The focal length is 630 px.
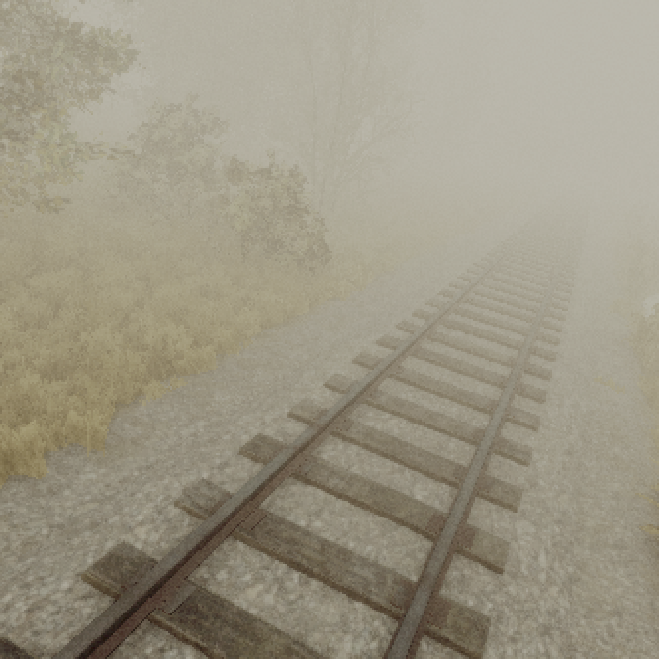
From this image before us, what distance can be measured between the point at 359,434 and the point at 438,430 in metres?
1.09

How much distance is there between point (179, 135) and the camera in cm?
1502

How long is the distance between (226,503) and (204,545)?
1.17 feet

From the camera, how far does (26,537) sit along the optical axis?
15.7 ft

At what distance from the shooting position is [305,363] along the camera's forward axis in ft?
28.8

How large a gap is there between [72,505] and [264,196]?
360 inches

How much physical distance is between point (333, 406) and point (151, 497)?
7.44 feet

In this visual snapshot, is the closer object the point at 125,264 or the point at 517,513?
the point at 517,513

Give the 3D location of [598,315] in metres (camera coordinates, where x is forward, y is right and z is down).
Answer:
(15.04, 6.34, -0.40)

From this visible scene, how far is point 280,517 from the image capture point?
17.3 ft

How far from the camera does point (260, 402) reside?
23.9 ft

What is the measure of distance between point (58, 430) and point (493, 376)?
5890 mm

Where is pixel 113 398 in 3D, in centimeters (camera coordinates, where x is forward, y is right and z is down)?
(678, -228, 70)

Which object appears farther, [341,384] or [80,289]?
[80,289]

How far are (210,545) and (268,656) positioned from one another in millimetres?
964

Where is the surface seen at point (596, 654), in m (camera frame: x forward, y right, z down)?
(4.99, 1.98, 2.37)

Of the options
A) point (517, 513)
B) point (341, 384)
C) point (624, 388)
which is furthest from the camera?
point (624, 388)

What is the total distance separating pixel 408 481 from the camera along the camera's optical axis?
6.30 metres

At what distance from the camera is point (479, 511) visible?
610cm

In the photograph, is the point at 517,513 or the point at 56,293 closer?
the point at 517,513

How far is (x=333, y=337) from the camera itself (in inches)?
391

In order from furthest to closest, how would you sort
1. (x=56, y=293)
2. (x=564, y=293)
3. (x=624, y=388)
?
(x=564, y=293) > (x=624, y=388) > (x=56, y=293)

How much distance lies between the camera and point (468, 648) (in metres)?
4.47
